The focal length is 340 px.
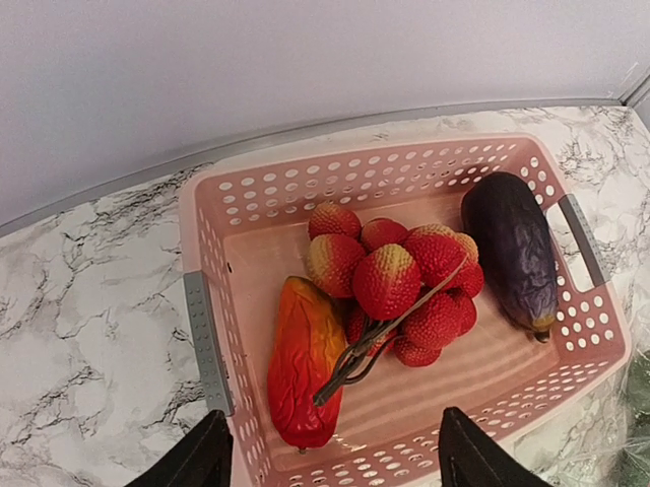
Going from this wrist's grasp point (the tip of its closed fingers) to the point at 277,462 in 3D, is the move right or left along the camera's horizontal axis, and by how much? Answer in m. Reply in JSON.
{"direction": "left", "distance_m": 0.039}

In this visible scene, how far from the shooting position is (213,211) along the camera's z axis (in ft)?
0.757

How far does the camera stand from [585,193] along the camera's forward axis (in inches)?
13.91

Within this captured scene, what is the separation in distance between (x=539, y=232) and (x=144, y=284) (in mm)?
322

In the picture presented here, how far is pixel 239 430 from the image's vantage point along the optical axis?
0.517 ft

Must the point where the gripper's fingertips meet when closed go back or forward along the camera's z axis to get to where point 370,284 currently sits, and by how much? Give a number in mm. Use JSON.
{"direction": "forward", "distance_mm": 76}

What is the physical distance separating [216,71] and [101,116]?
106 millimetres

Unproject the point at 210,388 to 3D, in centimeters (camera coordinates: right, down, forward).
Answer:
(-6.1, 7.0, 15.7)

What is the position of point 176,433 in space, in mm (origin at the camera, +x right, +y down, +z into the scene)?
(-116, 137, 213)

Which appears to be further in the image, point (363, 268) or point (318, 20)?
point (318, 20)

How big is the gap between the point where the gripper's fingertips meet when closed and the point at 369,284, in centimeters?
8.6

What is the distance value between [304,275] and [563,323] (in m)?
0.236

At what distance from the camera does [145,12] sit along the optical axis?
0.560 ft

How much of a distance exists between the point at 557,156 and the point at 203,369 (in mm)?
454

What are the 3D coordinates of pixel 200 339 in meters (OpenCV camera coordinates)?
(-0.068, 0.046, 0.165)

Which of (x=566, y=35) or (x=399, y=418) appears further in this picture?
(x=566, y=35)

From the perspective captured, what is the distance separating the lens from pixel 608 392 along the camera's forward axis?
259mm

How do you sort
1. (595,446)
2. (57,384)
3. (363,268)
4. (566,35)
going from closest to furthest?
(363,268), (57,384), (595,446), (566,35)

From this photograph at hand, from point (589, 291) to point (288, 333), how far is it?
239mm

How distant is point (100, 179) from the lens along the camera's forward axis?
0.287 m

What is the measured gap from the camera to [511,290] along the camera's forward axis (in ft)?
0.793

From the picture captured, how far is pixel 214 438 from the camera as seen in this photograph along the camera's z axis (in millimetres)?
80

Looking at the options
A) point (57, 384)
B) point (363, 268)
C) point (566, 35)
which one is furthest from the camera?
point (566, 35)

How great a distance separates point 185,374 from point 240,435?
0.099 metres

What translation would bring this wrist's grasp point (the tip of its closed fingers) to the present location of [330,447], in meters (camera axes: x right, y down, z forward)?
(-0.002, 0.091, 0.129)

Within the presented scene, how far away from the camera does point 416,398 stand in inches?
9.56

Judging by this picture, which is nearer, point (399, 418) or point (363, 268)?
point (363, 268)
